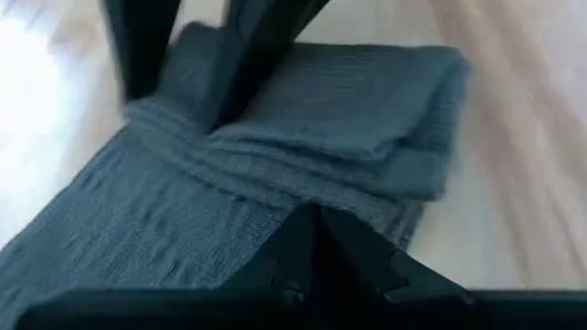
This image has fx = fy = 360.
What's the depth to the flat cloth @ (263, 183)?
Maybe 127 millimetres.
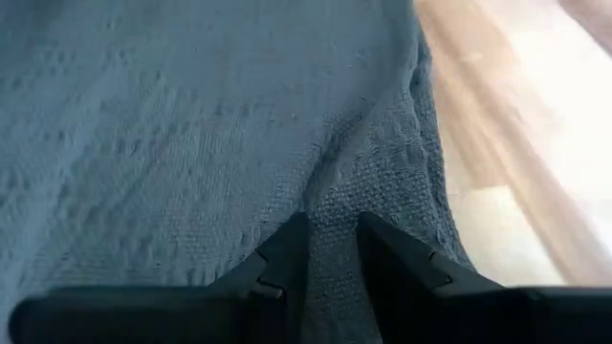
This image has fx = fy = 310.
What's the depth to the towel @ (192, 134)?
Maybe 124 millimetres.
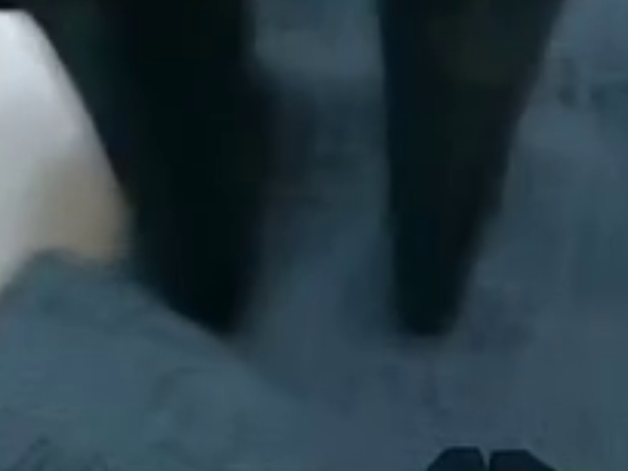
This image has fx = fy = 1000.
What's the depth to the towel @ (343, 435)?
Maybe 146 millimetres.
